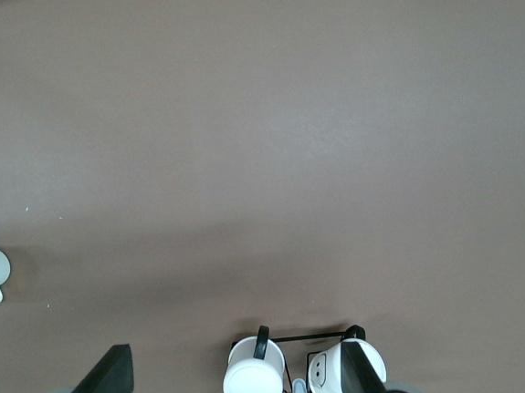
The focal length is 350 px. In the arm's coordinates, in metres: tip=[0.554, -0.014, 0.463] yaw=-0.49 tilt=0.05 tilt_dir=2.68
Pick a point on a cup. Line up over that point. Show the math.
Cup: pixel (253, 380)
Spot straight below the gripper: (266, 223)
Offset right in the image: about -0.018 m
Offset up in the image: about -0.216 m
Image right, in the arm's axes = (cos(yaw), sin(yaw)) = (cos(-0.49), sin(-0.49)) = (0.882, -0.471)
Image up, in the arm's axes = (-sin(yaw), cos(yaw)) = (0.471, 0.882)
Move = offset right * image right + offset up * image up = -0.018 * (0.882, -0.471) + (-0.216) * (0.471, 0.882) = (-0.118, -0.182) m
Target = tip + move = (0.554, -0.014) + (-0.118, -0.182) = (0.436, -0.196) m
Distance to move = sqrt((-0.118)^2 + (-0.182)^2) = 0.217 m
Lined up to begin with (within 0.02 m)? 0.217 >= 0.02, so no
